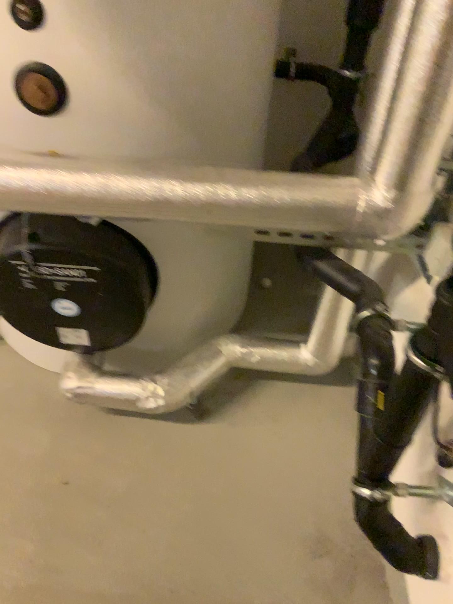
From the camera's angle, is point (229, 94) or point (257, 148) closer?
point (229, 94)

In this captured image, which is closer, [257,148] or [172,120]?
[172,120]

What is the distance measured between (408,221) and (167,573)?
0.96 meters

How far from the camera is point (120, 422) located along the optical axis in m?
1.48

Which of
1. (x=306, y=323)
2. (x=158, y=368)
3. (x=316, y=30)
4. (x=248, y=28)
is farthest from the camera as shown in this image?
(x=316, y=30)

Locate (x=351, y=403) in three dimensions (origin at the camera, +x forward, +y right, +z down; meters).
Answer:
(1.59, 0.40, 0.34)

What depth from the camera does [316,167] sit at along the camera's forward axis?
1.62 metres

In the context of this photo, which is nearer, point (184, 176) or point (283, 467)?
point (184, 176)

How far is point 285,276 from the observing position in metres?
2.01

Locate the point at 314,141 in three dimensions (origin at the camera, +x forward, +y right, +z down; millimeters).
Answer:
(1504, 264, -460)

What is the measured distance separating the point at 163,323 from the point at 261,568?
711mm

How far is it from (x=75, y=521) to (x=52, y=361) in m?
0.45

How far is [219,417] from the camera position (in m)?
1.52

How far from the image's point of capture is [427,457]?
39.9 inches

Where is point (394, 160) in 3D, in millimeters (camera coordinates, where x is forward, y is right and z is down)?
(855, 286, -230)

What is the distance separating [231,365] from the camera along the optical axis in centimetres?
152

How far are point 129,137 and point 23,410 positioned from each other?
88cm

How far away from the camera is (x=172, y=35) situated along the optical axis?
987 millimetres

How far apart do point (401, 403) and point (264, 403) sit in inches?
29.9

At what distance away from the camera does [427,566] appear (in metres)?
0.90

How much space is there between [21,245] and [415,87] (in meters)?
0.85

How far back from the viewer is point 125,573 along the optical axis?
1184 millimetres

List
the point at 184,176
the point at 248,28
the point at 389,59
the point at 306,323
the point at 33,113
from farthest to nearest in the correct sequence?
the point at 306,323, the point at 248,28, the point at 33,113, the point at 184,176, the point at 389,59
